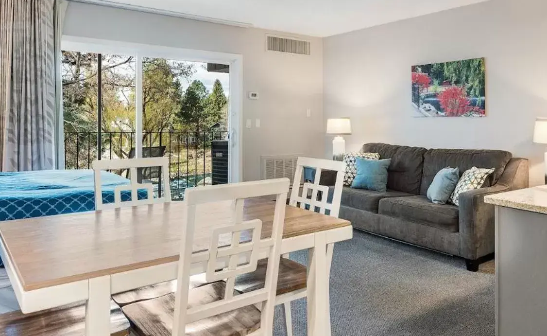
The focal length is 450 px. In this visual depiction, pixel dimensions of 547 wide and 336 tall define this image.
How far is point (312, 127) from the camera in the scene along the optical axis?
21.3ft

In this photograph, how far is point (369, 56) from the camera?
18.9 ft

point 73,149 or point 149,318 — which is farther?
point 73,149

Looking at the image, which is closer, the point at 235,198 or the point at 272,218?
the point at 235,198

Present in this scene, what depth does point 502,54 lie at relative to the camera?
432 cm

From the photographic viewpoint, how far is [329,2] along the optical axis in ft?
15.0

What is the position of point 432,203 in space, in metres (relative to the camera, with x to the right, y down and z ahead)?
(1.44, 0.32, 4.00)

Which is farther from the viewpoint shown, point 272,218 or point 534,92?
point 534,92

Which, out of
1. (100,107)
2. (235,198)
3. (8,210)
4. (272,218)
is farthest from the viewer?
(100,107)

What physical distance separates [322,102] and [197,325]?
5.27 meters

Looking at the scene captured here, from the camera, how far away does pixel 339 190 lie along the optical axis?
2181mm

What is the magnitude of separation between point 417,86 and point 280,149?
6.66 feet

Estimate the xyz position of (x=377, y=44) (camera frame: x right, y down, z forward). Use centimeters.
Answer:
(134, -158, 562)

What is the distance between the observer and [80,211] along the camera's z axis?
2808mm

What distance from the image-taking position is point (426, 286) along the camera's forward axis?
10.5 feet

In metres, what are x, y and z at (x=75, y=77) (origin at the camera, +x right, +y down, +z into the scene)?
(-2.18, -1.01, 5.09)

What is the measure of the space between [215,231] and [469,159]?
11.8ft

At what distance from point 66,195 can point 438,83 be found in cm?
391

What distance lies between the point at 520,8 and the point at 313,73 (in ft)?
9.60

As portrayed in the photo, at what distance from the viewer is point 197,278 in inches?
82.2

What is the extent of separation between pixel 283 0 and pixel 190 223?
3.71 metres

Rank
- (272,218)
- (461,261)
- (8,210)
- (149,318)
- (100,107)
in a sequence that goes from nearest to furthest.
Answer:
(149,318)
(272,218)
(8,210)
(461,261)
(100,107)

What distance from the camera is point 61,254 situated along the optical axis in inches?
60.0
